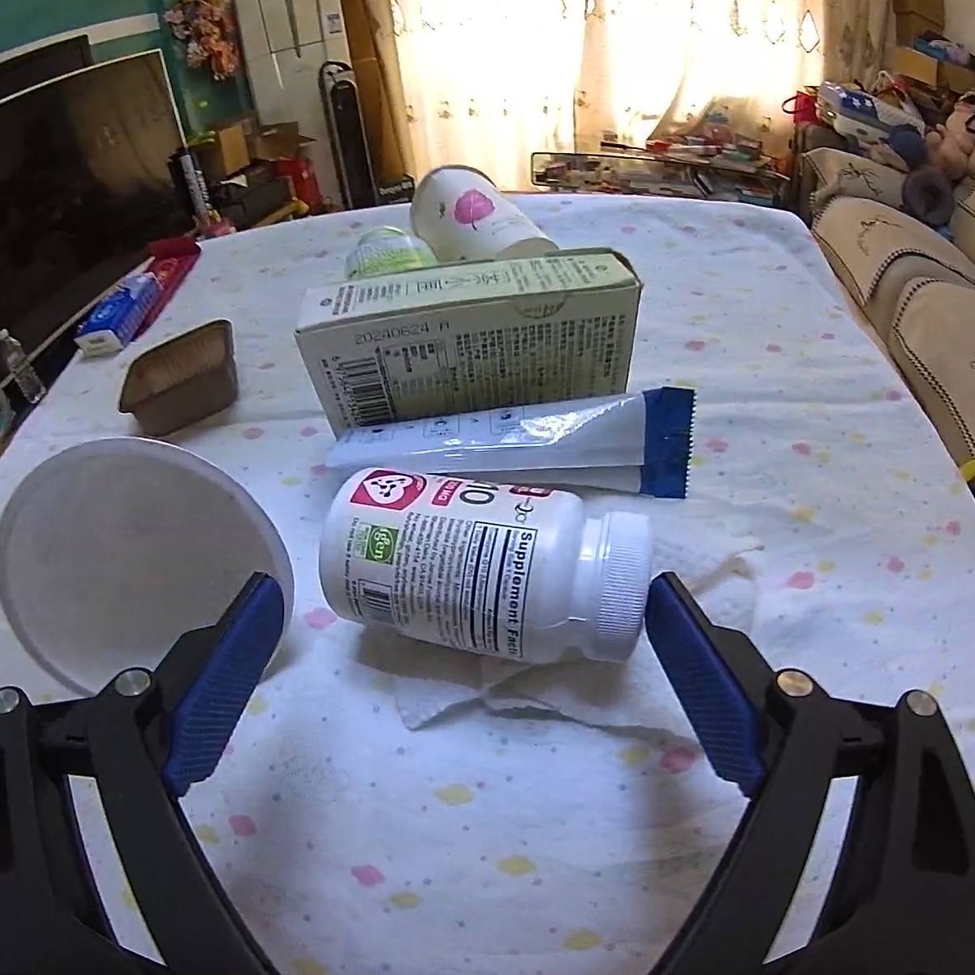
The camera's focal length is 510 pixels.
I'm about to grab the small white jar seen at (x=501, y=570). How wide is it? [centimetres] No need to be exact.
4 centimetres

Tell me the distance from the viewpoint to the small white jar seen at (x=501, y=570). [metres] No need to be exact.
0.11 metres

